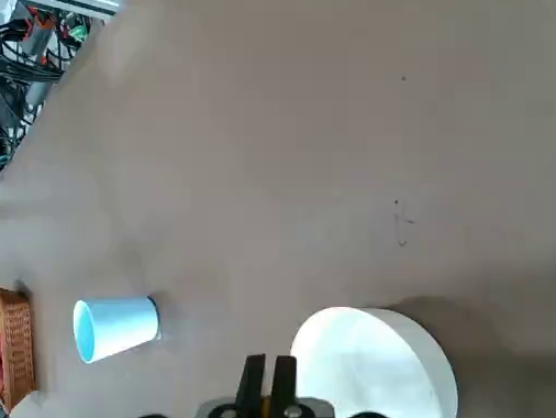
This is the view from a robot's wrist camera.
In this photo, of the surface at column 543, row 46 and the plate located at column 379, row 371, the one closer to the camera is the surface at column 543, row 46.
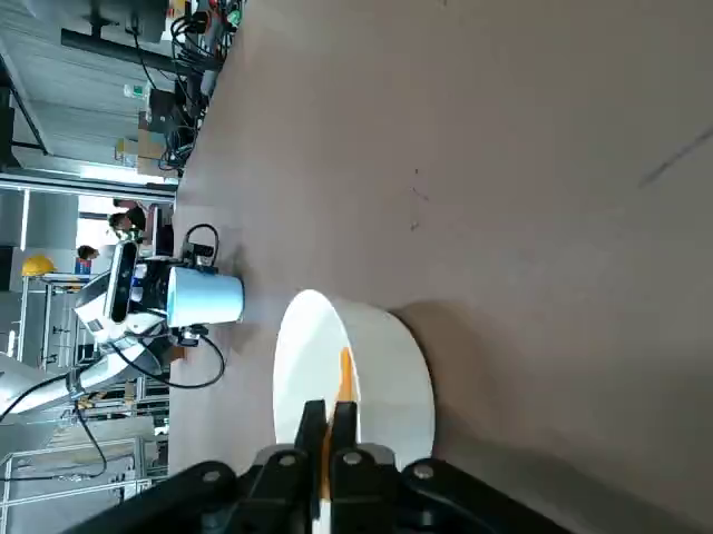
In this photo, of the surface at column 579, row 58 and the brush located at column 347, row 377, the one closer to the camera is the surface at column 579, row 58.
